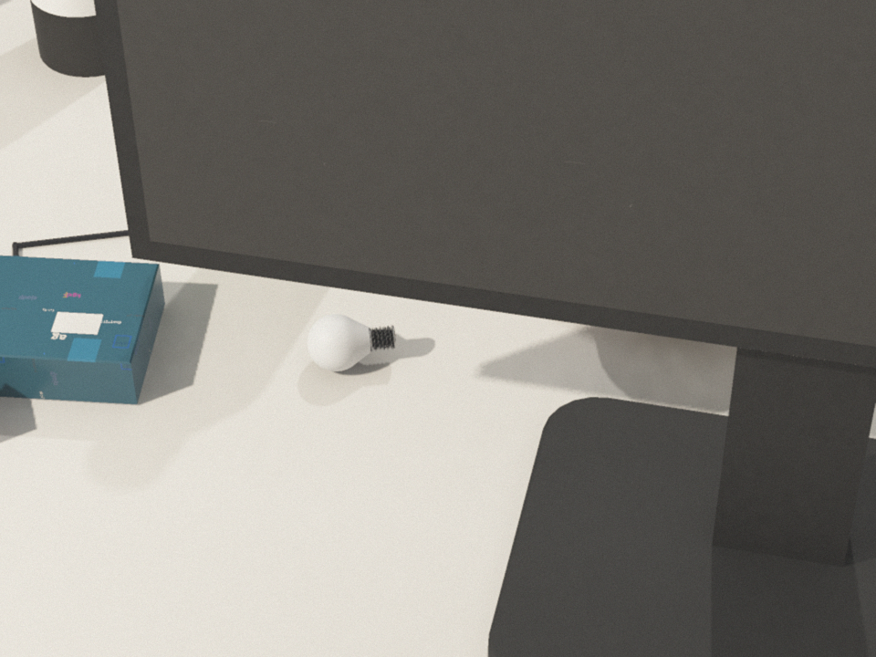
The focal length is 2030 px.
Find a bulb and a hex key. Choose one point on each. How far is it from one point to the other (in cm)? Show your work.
Bulb: at (346, 341), depth ≈ 93.0 cm
Hex key: at (66, 240), depth ≈ 101.4 cm
Offset in the image plane ≈ 15.2 cm
Depth offset = 101.4 − 93.0 = 8.4 cm
Total distance = √(offset in the image plane² + depth offset²) = √(15.2² + 8.4²) = 17.4 cm
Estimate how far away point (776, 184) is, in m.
0.706
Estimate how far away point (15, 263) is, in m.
0.964
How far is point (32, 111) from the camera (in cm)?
109.6
